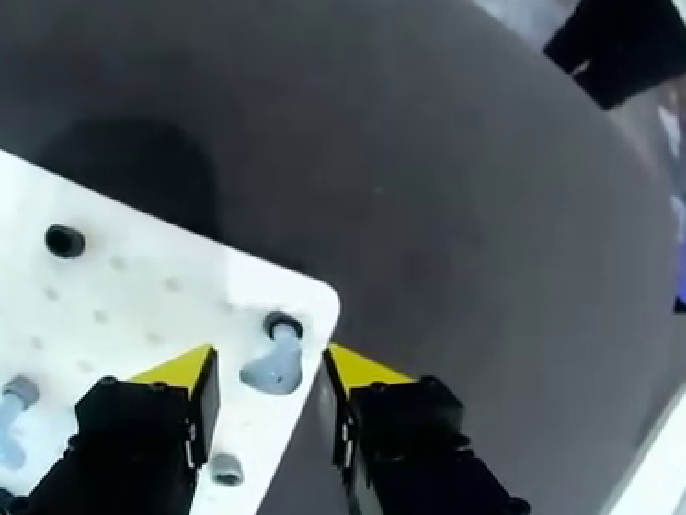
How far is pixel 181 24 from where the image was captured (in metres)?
0.124

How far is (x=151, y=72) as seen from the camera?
0.121 m

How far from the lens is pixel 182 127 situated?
0.415 ft

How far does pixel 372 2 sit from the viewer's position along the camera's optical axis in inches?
6.11

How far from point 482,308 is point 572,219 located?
87 millimetres

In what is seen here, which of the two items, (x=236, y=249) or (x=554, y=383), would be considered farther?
(x=554, y=383)

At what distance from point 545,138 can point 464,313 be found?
0.111 m

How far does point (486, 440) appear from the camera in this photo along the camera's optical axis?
0.588 feet

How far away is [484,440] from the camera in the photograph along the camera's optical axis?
17.9 cm

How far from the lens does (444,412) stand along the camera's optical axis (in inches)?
3.23

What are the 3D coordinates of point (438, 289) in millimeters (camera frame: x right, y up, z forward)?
(41, -14, 165)

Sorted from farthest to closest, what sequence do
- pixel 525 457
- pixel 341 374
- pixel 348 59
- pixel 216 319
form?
pixel 525 457
pixel 348 59
pixel 216 319
pixel 341 374

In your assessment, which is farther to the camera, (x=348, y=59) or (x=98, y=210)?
(x=348, y=59)

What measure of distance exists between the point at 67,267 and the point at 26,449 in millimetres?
79

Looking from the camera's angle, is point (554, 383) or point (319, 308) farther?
point (554, 383)

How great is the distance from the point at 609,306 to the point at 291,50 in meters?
0.247

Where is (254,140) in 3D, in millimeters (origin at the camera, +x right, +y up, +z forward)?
(-32, 43, 136)

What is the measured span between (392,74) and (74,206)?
0.140 meters

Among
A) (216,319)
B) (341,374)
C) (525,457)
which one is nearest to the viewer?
(341,374)

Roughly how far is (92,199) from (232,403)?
0.087m

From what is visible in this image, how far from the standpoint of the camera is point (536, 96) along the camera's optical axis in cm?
19.3

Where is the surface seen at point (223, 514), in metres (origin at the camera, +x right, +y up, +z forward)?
(-0.043, -0.106, 0.128)

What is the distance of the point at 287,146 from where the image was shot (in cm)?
14.1
